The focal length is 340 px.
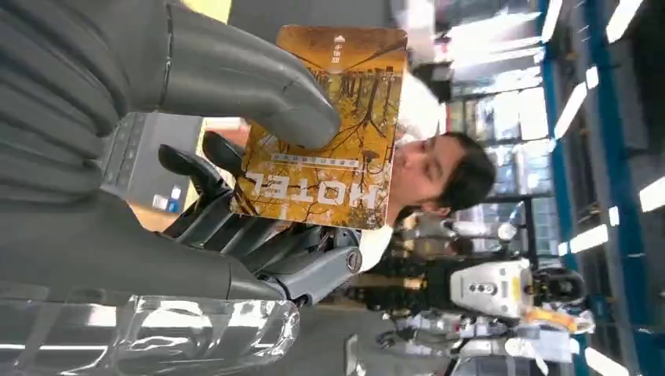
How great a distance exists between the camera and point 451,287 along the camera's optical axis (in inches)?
61.90

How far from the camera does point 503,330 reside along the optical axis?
1.55m

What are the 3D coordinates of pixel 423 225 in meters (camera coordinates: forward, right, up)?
(1.697, 0.453, -0.175)

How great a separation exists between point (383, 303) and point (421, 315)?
206 mm

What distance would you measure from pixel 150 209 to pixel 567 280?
67.33 inches

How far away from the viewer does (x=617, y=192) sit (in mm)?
2697

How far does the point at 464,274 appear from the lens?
61.10 inches

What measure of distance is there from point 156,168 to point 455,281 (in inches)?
55.78

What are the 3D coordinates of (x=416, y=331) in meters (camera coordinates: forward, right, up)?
(1.676, 0.411, -0.703)

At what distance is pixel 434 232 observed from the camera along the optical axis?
65.35 inches

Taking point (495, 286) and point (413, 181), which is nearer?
point (413, 181)

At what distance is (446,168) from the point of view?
2.348ft

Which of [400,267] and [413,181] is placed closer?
[413,181]

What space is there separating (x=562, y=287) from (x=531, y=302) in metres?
0.18

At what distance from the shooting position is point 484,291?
151.3 cm

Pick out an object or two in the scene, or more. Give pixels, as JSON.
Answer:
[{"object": "card", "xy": [357, 145]}]

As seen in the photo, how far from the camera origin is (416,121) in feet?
5.84
